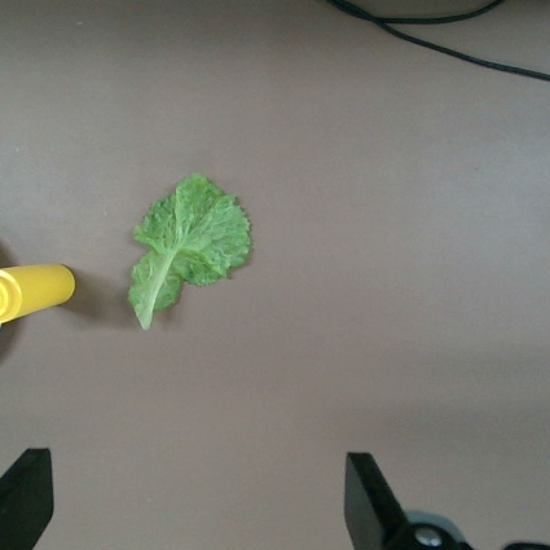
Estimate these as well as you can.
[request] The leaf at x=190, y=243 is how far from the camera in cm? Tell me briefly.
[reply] I'd estimate 54.5cm.
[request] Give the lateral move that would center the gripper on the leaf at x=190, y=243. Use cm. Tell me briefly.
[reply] 3.5cm left to line up with the leaf at x=190, y=243.
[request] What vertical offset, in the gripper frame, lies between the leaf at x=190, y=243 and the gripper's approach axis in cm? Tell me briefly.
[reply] Jog 5.6cm up.
